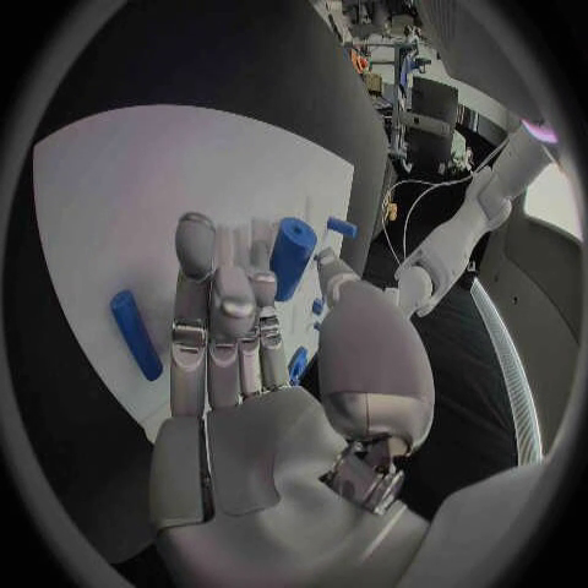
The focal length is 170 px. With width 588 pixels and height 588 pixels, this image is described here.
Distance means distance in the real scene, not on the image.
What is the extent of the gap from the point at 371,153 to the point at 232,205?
425 mm

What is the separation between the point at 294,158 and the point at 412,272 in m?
0.315

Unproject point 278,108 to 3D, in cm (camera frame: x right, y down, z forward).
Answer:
(-1.1, -13.5, 11.4)

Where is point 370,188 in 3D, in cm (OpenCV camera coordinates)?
(23.7, -24.8, 41.7)

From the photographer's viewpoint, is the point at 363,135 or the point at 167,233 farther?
the point at 363,135

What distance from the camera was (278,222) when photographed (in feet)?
0.528

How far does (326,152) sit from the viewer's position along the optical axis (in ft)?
0.616

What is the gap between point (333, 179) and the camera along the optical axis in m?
0.224

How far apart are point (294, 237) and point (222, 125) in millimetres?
88

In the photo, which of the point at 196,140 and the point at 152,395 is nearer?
the point at 196,140

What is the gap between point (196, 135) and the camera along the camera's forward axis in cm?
7.5

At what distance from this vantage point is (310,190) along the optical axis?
0.612 ft

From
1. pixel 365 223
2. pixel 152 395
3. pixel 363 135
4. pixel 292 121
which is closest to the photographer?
pixel 152 395

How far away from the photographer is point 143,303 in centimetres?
8.1

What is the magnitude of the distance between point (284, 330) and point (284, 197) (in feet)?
0.505

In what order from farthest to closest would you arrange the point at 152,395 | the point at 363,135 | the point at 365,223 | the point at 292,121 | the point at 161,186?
the point at 365,223, the point at 363,135, the point at 292,121, the point at 152,395, the point at 161,186

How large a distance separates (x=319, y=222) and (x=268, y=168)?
0.364 ft

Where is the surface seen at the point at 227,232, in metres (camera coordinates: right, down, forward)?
(-0.049, -0.038, 0.119)

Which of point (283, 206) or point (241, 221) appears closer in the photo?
point (241, 221)

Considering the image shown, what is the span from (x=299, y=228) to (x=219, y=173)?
7.5 centimetres

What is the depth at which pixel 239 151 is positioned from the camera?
10.3cm

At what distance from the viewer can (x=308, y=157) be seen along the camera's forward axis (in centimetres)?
16.4

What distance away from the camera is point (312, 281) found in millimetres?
267
